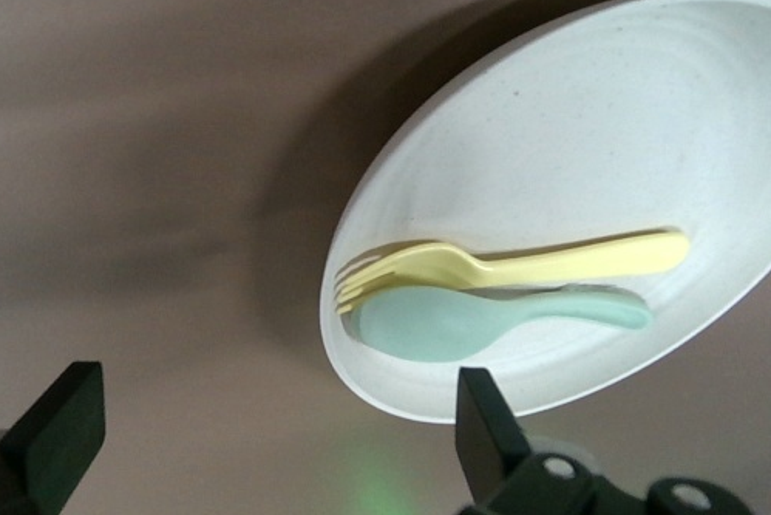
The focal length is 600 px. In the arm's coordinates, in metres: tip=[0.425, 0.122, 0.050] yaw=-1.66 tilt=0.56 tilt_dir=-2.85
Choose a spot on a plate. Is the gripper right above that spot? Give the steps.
Plate: pixel (638, 113)
Going straight down, the gripper lands at: (249, 255)
Error right in the image ≈ 0.142 m
Error up in the image ≈ 0.041 m
Image right, in the arm's axes = (cos(yaw), sin(yaw)) = (cos(-1.66), sin(-1.66)) = (-0.089, -0.996)
Image up, in the arm's axes = (-sin(yaw), cos(yaw)) = (0.996, -0.089)
Move = error right * image right + error up * image up = 0.142 * (-0.089, -0.996) + 0.041 * (0.996, -0.089) = (0.028, -0.145) m
Goal = tip + move = (0.425, 0.122) + (0.028, -0.145) = (0.453, -0.023) m
Distance to move = sqrt(0.028^2 + (-0.145)^2) = 0.148 m
Lined up (within 0.02 m)? 0.148 >= 0.02, so no
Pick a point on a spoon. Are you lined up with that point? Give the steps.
Spoon: pixel (417, 324)
Going straight down, the gripper lands at: (249, 255)
Error right in the image ≈ 0.058 m
Error up in the image ≈ -0.027 m
Image right, in the arm's axes = (cos(yaw), sin(yaw)) = (cos(-1.66), sin(-1.66)) = (-0.089, -0.996)
Image up, in the arm's axes = (-sin(yaw), cos(yaw)) = (0.996, -0.089)
Move = error right * image right + error up * image up = 0.058 * (-0.089, -0.996) + (-0.027) * (0.996, -0.089) = (-0.032, -0.055) m
Goal = tip + move = (0.425, 0.122) + (-0.032, -0.055) = (0.393, 0.067) m
Distance to move = sqrt((-0.032)^2 + (-0.055)^2) = 0.064 m
Lined up (within 0.02 m)? 0.064 >= 0.02, so no
